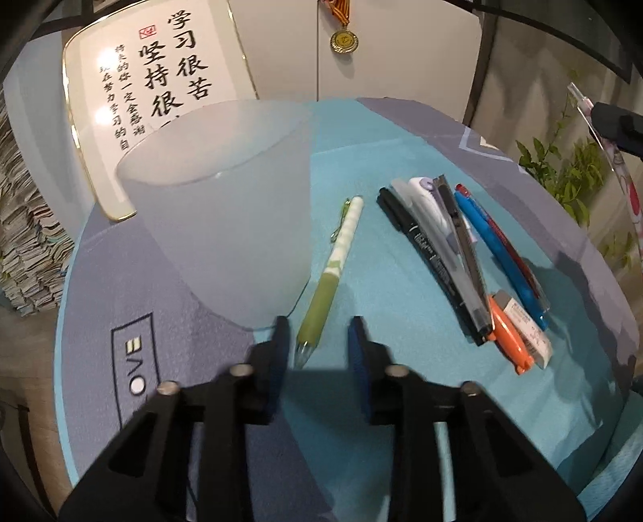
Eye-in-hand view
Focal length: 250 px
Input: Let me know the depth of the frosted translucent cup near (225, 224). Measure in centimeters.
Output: 6.4 cm.
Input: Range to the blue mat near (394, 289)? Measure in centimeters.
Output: 14.1 cm.
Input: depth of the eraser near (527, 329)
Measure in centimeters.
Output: 10.9 cm.
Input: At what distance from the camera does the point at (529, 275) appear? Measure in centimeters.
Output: 13.6 cm.
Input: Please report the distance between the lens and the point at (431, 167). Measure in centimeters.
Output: 22.7 cm.
